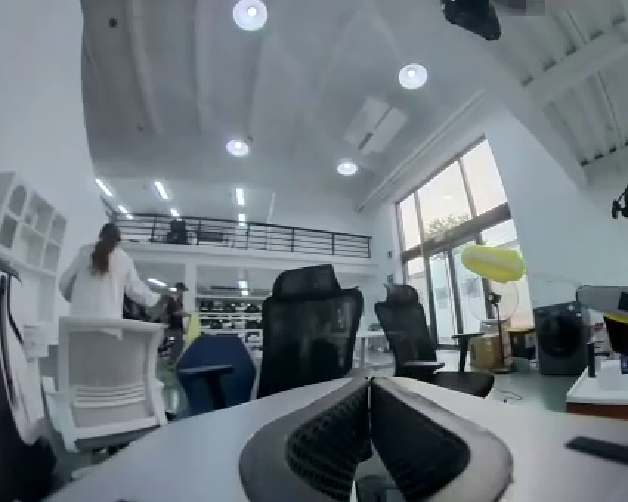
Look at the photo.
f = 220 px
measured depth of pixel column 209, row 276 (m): 6.25
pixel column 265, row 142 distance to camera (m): 5.79
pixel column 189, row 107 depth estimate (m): 4.83
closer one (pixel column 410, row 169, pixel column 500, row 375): pixel column 500, row 375
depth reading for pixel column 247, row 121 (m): 5.25
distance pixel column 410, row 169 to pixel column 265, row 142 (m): 3.85
